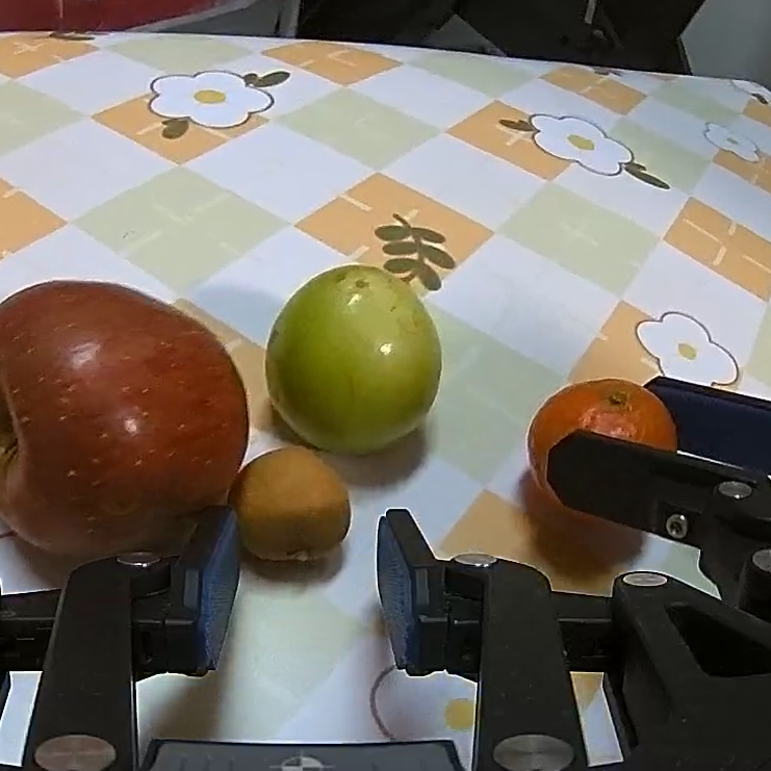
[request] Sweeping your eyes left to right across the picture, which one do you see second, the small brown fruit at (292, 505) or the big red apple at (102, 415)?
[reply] the small brown fruit
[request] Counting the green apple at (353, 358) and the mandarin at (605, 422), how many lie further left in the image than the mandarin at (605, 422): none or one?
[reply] one
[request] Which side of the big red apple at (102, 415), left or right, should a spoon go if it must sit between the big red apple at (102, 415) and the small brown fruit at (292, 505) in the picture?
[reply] right
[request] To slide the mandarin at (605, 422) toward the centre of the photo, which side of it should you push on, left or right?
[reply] right
